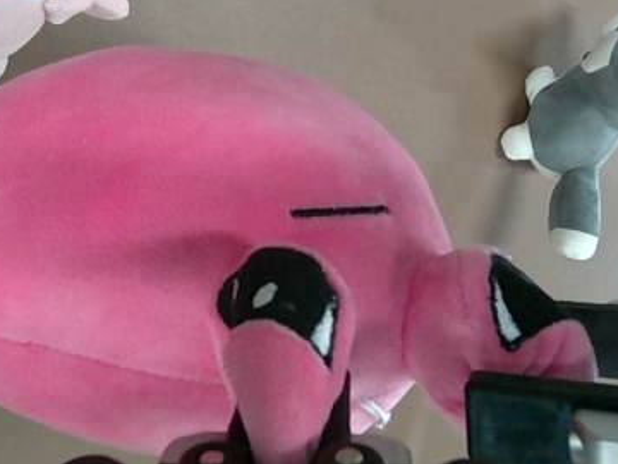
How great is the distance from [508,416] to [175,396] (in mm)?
85

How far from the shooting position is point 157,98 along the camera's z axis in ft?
0.64

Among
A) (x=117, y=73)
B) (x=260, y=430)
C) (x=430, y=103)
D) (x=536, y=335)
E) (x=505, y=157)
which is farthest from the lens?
(x=505, y=157)

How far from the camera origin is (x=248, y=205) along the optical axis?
0.613 feet

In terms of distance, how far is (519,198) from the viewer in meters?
0.78

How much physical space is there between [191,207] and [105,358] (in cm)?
4.5

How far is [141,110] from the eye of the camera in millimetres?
192

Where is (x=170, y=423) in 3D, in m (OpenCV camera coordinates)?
(-0.037, 0.051, 0.183)

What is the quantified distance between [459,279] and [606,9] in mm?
724

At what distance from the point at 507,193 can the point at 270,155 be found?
0.62 meters

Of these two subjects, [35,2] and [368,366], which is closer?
[368,366]

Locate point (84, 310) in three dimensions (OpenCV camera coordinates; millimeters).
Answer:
(-58, 20, 178)

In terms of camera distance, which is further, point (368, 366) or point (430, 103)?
point (430, 103)

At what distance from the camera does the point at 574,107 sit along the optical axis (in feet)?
2.19

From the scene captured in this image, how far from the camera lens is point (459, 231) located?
73.7cm

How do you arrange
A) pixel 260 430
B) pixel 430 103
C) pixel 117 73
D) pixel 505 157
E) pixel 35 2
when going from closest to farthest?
1. pixel 260 430
2. pixel 117 73
3. pixel 35 2
4. pixel 430 103
5. pixel 505 157

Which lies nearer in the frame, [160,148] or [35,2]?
[160,148]

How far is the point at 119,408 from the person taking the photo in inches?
7.13

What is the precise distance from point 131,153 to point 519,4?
608 mm

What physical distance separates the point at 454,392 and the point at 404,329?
0.02m

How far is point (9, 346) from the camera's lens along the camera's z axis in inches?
7.07

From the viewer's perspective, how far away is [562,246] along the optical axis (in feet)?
2.28

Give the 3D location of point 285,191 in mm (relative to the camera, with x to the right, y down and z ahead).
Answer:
(-6, -12, 190)
